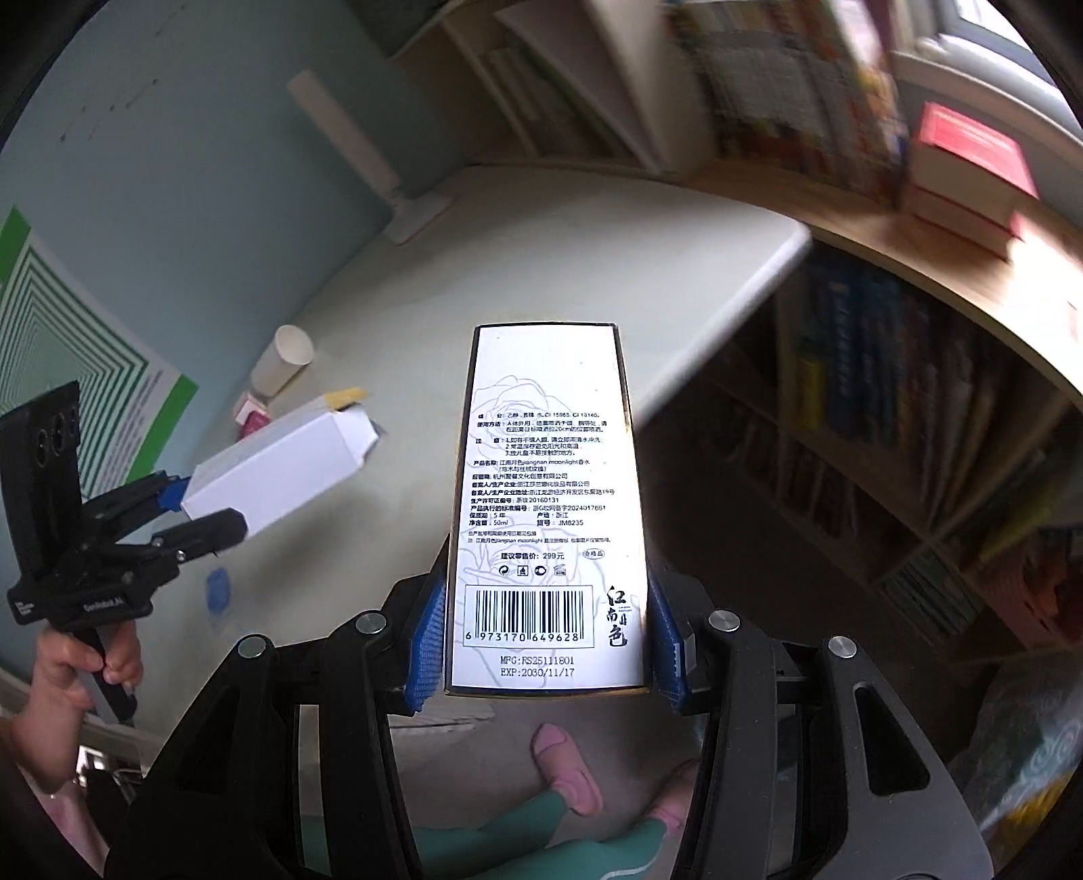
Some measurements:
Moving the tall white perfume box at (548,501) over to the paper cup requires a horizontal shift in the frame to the left.
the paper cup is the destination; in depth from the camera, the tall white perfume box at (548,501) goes farther
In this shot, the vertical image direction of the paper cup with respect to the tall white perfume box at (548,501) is up.
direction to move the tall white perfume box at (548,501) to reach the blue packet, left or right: left
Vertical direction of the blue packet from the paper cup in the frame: down
